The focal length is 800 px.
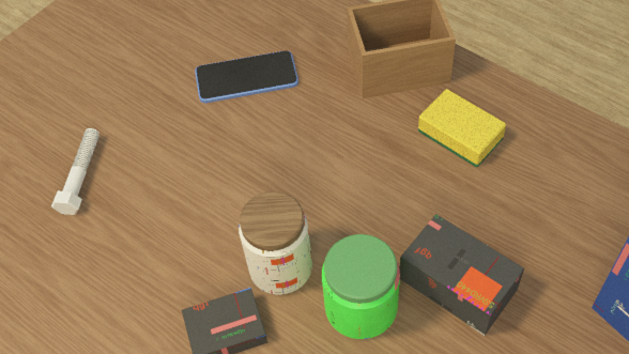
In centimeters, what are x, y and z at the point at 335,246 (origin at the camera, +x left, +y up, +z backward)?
(-2.3, -7.7, -88.5)

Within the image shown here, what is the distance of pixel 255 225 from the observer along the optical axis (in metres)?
0.891

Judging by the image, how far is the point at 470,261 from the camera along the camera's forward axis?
36.19 inches

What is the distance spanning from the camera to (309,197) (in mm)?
1051

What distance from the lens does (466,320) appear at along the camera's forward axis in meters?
0.929

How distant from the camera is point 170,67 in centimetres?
119.4

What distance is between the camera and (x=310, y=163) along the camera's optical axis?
108.2cm

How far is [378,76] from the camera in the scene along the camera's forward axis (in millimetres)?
1108

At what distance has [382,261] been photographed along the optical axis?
34.30 inches

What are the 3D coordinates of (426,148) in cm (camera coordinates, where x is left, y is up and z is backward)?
(-15.2, 3.9, -108.5)

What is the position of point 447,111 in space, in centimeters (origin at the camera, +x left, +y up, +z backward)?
(-18.0, 8.8, -107.6)

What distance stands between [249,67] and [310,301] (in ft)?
1.257

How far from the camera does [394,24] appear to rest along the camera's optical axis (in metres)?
1.158

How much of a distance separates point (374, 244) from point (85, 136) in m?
0.450
